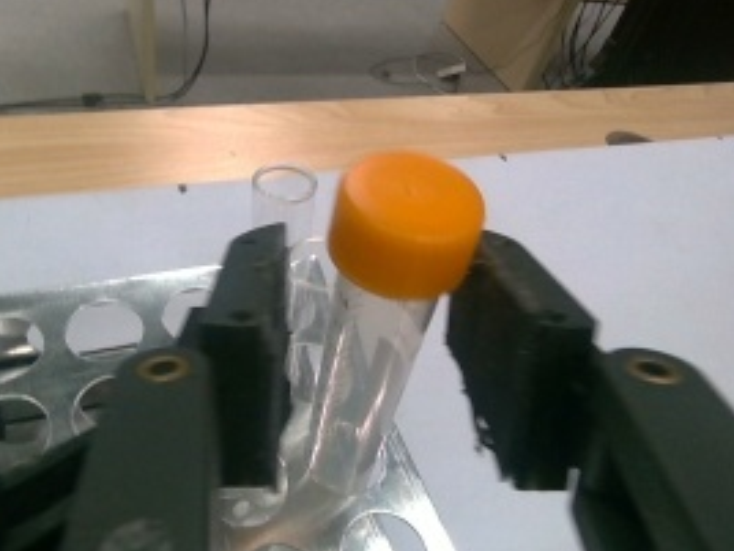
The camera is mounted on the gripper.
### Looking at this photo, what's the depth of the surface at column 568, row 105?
500 millimeters

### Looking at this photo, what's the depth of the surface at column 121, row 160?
330 millimeters

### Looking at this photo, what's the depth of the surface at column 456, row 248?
90 millimeters

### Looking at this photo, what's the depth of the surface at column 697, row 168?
428 millimeters

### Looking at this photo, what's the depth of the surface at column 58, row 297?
145 millimeters

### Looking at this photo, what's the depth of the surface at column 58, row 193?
301 millimeters

